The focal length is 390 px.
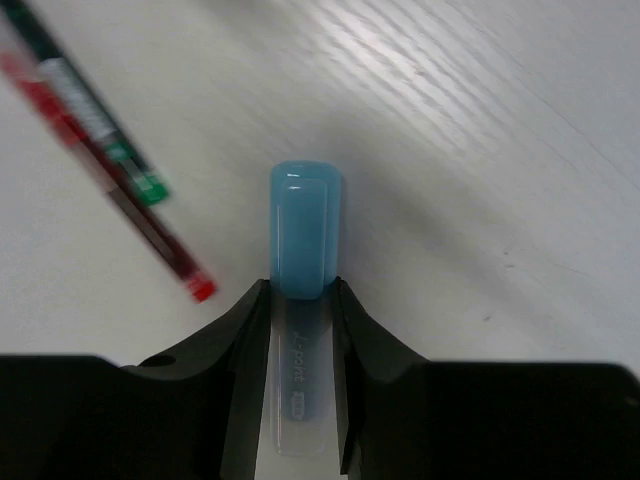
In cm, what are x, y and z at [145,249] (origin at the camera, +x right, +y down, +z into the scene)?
(-7.3, 0.1, 16.2)

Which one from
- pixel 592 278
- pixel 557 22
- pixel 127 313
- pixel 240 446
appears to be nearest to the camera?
pixel 240 446

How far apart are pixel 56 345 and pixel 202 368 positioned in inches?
6.08

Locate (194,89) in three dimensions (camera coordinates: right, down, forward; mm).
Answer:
(-46, -57, 141)

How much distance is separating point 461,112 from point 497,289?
70 mm

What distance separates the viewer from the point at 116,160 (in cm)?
14.5

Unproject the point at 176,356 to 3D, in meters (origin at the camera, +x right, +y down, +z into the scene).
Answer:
(-0.029, 0.022, 0.077)

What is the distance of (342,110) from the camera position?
13.9 cm

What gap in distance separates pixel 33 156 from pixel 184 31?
0.262 feet

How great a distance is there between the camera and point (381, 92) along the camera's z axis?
0.136 meters

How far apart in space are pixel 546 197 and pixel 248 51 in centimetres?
11.9

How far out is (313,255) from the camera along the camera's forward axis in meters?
0.132

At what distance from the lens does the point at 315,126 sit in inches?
5.59

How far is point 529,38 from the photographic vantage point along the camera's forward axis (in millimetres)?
128

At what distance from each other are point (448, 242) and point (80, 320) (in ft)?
0.538

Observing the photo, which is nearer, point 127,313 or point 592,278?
point 592,278

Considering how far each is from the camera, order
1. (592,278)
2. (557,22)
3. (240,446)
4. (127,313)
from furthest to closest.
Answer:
(127,313), (592,278), (557,22), (240,446)

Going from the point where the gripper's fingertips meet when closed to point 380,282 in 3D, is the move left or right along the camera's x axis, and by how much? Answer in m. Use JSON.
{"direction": "right", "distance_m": 0.030}

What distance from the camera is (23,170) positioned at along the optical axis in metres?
0.156

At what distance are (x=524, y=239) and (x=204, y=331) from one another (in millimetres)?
120

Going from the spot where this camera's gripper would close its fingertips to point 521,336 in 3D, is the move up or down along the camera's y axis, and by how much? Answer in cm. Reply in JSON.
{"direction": "down", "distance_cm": 2.1}

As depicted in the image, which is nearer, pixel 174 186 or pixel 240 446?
pixel 240 446

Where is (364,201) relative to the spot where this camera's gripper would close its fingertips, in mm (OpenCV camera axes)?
(23, -33, -1)

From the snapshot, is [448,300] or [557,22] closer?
[557,22]

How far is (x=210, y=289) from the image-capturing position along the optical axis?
16.1cm

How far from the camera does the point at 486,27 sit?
0.419ft

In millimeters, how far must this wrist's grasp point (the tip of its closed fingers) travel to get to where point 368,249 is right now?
30
